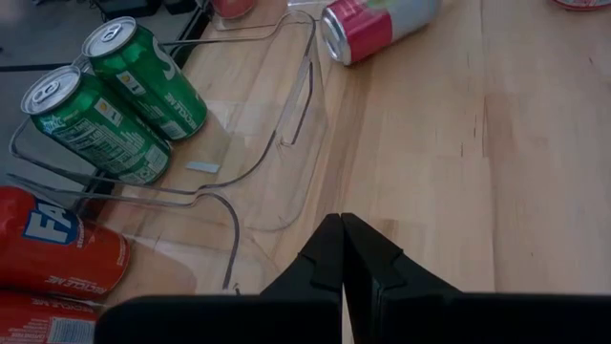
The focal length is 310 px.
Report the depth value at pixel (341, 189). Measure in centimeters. 28.2cm
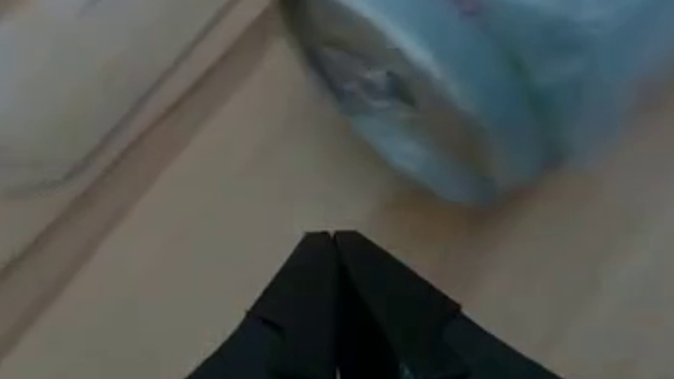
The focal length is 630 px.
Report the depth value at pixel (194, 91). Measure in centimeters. 15.2cm
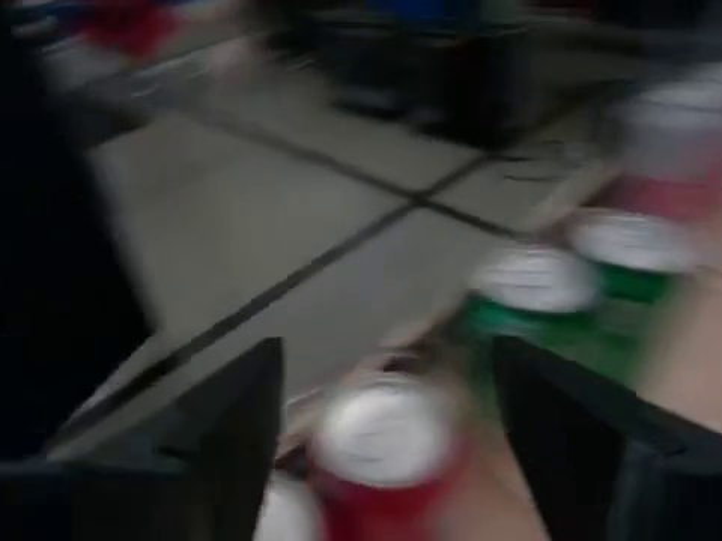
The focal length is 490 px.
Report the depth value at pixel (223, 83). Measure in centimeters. 380.0cm
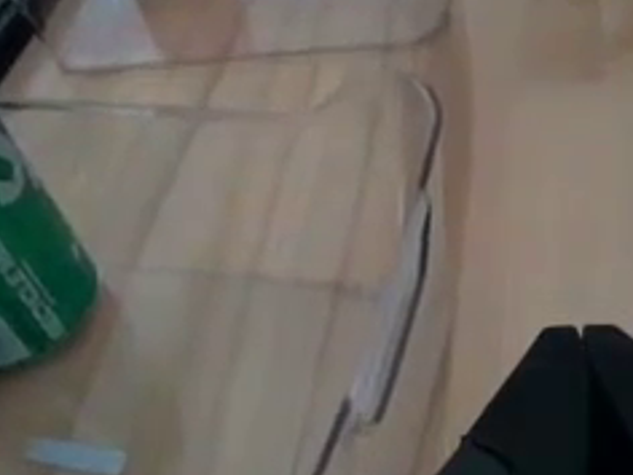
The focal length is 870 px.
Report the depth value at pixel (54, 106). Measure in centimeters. 51.1cm
